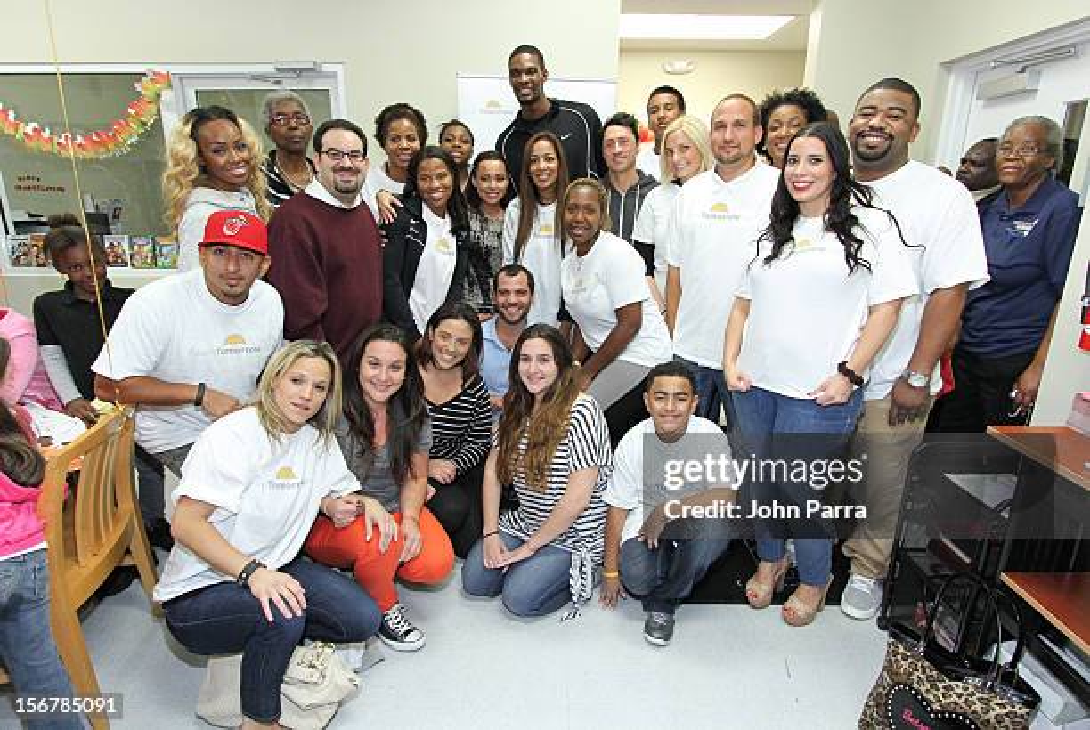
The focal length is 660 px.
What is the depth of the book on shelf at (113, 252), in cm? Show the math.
Edges: (115, 234), (115, 267)
Actual size ≈ 23.0 cm
Size in the image = 267 - 234 = 33 px
Distance = focal length * actual size / size in the image = 660 * 23.0 / 33 = 460.0 cm
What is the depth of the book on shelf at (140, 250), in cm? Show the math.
Edges: (142, 236), (142, 268)
Actual size ≈ 22.8 cm
Size in the image = 268 - 236 = 32 px
Distance = focal length * actual size / size in the image = 660 * 22.8 / 32 = 470.2 cm
